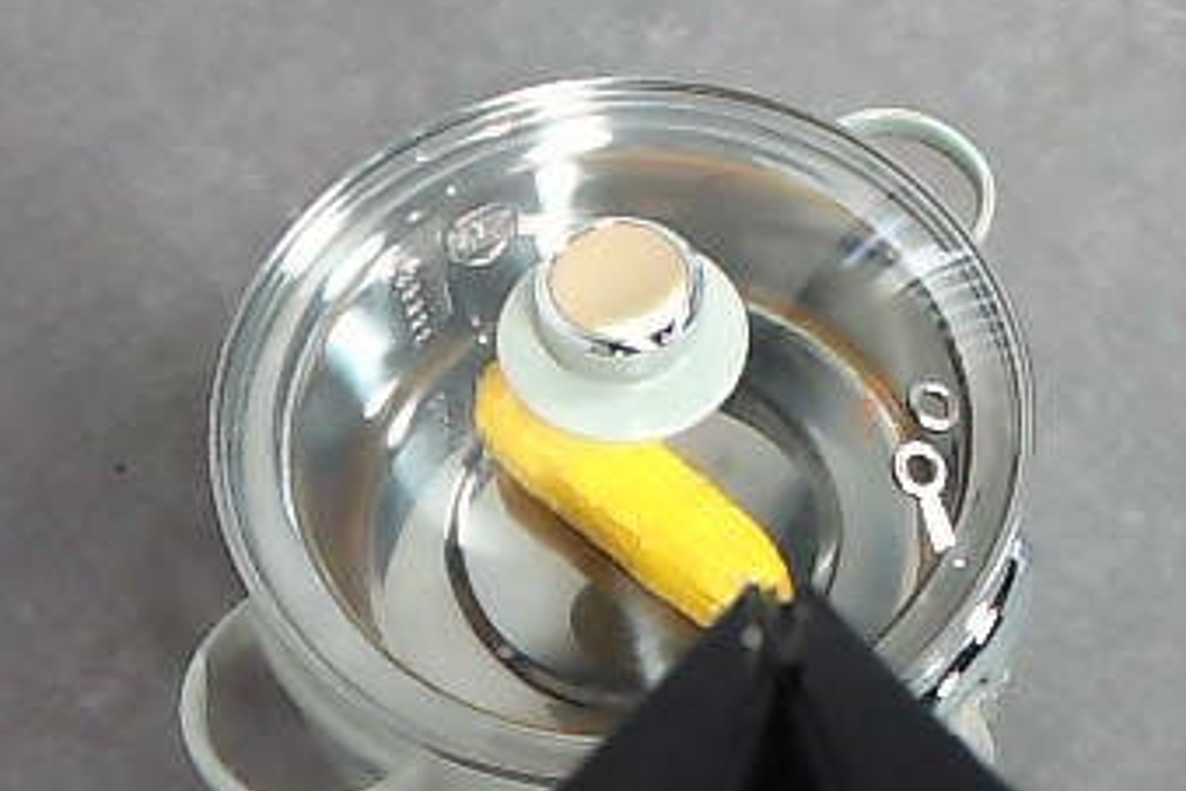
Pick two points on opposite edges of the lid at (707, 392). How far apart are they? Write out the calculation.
Real size ~ 24.3 cm
Opposite edges: (223, 509), (1012, 319)
Size in the image = sqrt((1012 - 223)**2 + (509 - 319)**2) = 812 px
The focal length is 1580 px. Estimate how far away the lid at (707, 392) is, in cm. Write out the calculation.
Distance from the camera = focal length * real size / size in the image = 1580 * 24.3 / 812 = 47.3 cm
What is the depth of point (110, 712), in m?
0.56
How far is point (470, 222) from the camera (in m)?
0.51
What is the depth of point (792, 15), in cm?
75.6
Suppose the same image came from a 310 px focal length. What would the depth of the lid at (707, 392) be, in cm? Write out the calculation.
Distance from the camera = focal length * real size / size in the image = 310 * 24.3 / 812 = 9.3 cm
